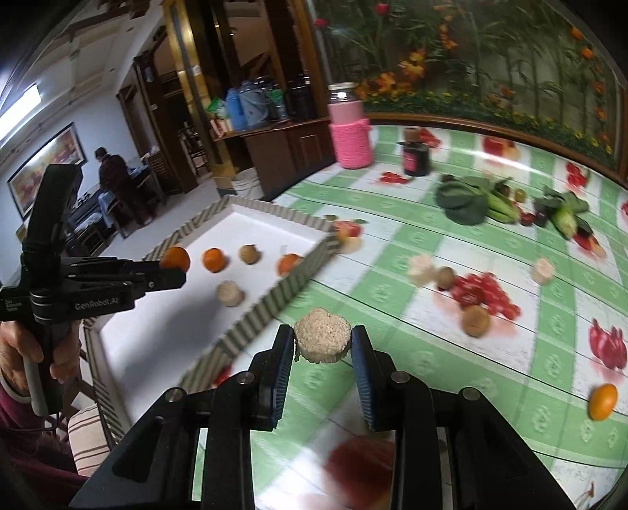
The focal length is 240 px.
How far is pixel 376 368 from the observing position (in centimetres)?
8.0

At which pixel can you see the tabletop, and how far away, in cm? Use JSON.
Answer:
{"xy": [393, 243], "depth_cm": 28.5}

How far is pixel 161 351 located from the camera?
21.9cm

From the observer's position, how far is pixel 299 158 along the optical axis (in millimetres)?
1439

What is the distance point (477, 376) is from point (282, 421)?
0.160 meters

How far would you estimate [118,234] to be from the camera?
2.907 metres

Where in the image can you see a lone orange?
(603, 400)

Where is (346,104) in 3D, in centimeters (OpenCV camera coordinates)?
(5.1, -32.0, 38.5)

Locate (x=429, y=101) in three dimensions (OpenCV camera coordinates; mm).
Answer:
(563, -867, 929)

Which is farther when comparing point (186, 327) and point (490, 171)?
point (490, 171)

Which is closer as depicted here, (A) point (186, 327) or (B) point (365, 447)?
(B) point (365, 447)

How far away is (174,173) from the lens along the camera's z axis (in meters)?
3.015

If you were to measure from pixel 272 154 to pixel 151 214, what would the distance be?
2.546 m

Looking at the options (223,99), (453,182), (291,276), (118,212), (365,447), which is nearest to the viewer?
(365,447)

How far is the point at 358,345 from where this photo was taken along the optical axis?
0.098 meters

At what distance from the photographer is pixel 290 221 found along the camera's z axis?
0.319 meters

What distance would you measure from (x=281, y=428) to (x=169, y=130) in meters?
4.026

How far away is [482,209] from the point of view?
0.271 meters

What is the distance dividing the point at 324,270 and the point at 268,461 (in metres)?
0.204
